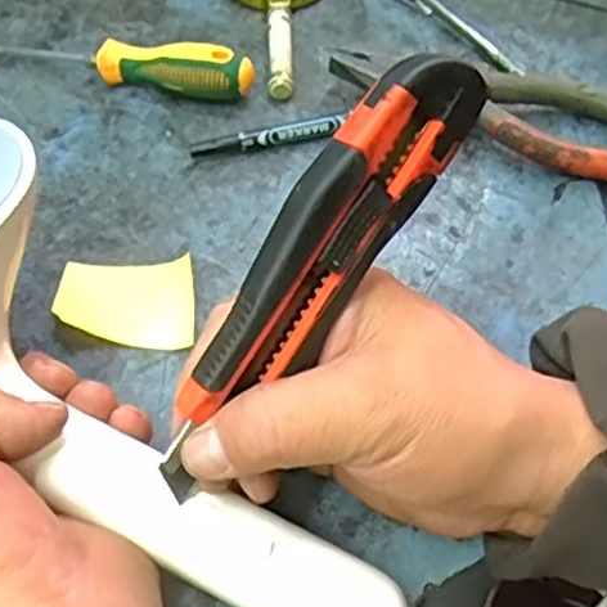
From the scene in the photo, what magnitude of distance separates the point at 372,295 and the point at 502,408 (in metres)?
0.056

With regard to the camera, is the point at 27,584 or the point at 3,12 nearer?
the point at 27,584

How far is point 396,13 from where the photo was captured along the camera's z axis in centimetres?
48.8

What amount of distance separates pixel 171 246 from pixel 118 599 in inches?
7.53

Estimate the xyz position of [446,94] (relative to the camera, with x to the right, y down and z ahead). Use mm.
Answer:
(45, -66, 252)

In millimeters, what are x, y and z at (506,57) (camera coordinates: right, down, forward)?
(115, -141, 462)

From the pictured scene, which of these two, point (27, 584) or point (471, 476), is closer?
point (27, 584)

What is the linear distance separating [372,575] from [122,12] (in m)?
0.376

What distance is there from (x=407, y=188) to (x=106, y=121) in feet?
0.772

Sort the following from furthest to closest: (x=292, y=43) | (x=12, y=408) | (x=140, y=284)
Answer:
(x=292, y=43) → (x=140, y=284) → (x=12, y=408)

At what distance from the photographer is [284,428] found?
0.785 ft

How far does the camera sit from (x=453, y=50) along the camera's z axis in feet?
1.544

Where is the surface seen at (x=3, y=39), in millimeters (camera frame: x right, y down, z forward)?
(-185, -162, 476)

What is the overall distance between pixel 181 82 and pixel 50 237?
0.369 feet

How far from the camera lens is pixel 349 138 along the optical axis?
0.245 m

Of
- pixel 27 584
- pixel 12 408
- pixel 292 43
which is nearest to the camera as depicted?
pixel 27 584

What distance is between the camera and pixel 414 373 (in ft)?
0.815

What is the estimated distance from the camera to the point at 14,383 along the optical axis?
0.932 ft

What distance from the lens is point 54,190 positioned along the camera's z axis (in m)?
0.404

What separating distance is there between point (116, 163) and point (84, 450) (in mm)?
192

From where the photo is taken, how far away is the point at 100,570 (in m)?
0.238

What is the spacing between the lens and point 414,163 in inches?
10.10
